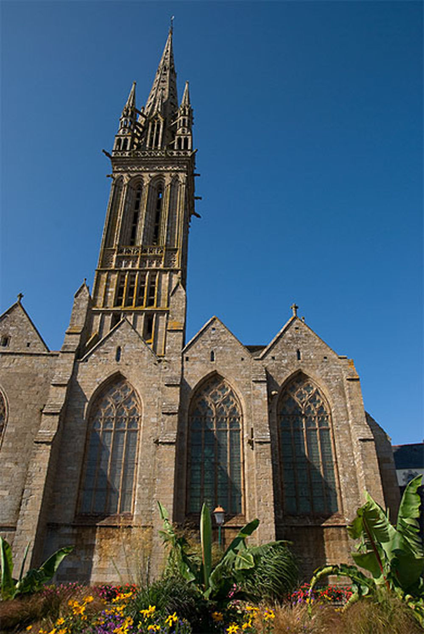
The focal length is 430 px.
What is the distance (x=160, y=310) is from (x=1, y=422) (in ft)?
36.4

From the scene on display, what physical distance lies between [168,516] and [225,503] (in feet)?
8.63

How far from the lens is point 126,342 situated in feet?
69.8

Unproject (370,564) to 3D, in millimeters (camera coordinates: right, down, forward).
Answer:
(4181, 6509, 11391)

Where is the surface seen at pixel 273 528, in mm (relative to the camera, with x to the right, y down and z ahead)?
(2277, 7863, 16078)

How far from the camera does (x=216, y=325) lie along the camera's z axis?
21688mm

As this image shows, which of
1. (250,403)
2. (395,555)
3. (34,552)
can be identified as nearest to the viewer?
(395,555)

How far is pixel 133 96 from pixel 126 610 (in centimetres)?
4158

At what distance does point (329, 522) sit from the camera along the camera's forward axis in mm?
17188

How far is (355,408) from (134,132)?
30.7 metres

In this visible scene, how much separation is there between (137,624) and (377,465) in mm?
12011

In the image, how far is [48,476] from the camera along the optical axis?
17250mm

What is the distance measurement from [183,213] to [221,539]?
74.7ft

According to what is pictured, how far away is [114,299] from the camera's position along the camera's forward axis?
92.4 ft

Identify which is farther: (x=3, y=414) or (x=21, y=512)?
(x=3, y=414)

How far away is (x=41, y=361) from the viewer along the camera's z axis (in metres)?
20.9

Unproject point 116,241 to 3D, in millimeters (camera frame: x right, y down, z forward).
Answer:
(-6783, -5408, 30828)

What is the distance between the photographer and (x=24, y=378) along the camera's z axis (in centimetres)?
2038

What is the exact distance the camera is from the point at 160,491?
1666 centimetres

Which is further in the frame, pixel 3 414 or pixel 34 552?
pixel 3 414

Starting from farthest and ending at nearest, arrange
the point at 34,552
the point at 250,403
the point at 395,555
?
the point at 250,403 → the point at 34,552 → the point at 395,555

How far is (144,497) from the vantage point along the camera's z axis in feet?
57.1

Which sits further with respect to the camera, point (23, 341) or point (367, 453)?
point (23, 341)
